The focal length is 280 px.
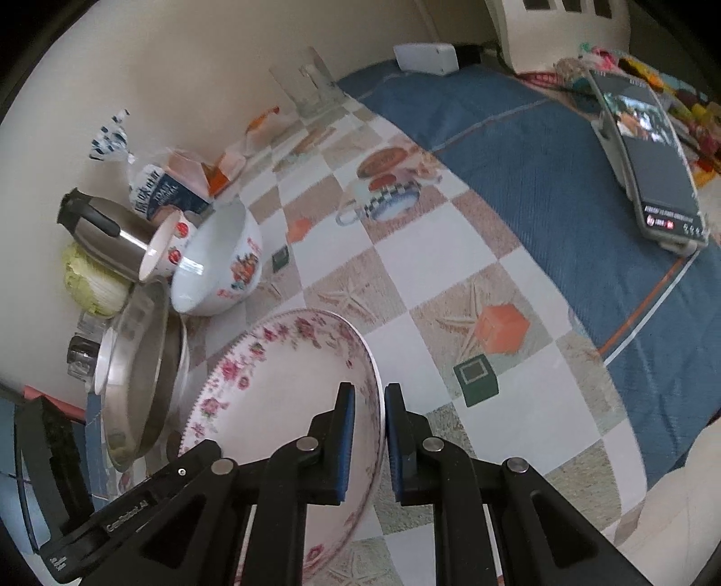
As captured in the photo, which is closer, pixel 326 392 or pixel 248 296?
pixel 326 392

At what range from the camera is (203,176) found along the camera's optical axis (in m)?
0.377

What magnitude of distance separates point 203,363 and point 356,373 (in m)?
0.189

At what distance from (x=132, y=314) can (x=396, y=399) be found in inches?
15.10

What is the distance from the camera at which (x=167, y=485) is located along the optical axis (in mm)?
117

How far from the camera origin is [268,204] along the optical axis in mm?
296

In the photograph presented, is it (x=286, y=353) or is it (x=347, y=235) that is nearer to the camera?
(x=286, y=353)

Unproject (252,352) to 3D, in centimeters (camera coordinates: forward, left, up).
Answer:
(19.5, 8.5, -2.6)

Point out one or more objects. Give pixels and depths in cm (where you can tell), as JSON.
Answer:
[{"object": "cabbage", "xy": [95, 284]}, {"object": "bread bag", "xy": [167, 194], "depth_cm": 34.1}, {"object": "tablet", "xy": [649, 167]}, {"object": "blue cloth", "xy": [541, 171], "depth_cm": 16.0}, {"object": "glass", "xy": [311, 86]}, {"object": "steel kettle", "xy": [104, 235]}]

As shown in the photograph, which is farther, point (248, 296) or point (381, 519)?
point (248, 296)

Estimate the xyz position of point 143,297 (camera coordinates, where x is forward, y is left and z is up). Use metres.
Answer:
(0.277, 0.290, 0.027)

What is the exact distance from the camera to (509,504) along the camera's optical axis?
0.054 meters

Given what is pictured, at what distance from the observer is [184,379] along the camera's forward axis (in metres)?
0.242

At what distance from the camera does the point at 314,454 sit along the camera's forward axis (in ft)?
0.245

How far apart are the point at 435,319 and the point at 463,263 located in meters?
0.041

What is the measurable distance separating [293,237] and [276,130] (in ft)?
0.933

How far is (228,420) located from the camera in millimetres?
190

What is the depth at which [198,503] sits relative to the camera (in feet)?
0.172
